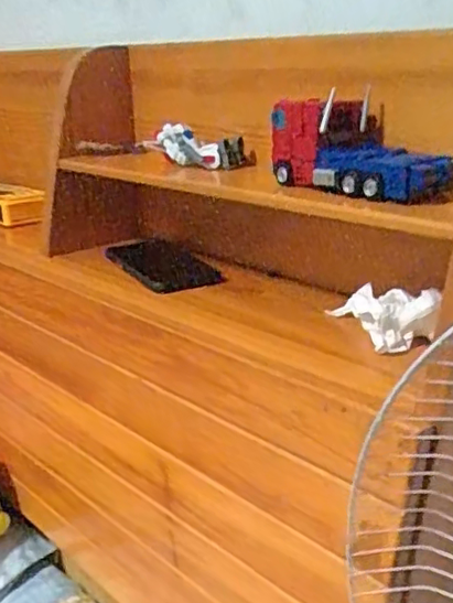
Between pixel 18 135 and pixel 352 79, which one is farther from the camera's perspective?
pixel 18 135

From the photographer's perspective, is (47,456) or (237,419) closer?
(237,419)

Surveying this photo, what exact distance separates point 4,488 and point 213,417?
1.429 ft

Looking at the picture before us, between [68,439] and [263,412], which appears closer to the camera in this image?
[263,412]

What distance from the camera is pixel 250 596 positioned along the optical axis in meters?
0.531

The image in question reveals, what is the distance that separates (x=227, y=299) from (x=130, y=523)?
252mm

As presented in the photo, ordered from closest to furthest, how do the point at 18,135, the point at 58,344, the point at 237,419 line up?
the point at 237,419, the point at 58,344, the point at 18,135

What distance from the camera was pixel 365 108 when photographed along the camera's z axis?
54.0 cm

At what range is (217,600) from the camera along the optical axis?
0.564 m

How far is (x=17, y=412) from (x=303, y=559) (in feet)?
1.565

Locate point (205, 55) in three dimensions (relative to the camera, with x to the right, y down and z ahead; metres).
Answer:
(-0.021, -0.249, 0.672)

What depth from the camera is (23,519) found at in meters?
0.857

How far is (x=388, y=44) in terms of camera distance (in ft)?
1.732

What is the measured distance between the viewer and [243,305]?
58.6 cm

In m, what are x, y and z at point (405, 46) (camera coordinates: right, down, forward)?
(0.141, -0.201, 0.518)

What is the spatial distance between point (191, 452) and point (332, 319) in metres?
0.171

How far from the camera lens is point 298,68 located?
0.591 metres

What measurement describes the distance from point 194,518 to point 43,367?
0.933 ft

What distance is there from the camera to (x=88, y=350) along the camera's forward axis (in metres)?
0.680

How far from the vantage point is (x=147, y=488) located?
24.24 inches

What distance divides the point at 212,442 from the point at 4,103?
730mm

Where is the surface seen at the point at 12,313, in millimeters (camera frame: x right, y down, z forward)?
(-258, 16, 789)

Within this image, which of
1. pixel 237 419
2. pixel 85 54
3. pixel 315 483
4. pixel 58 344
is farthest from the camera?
pixel 85 54
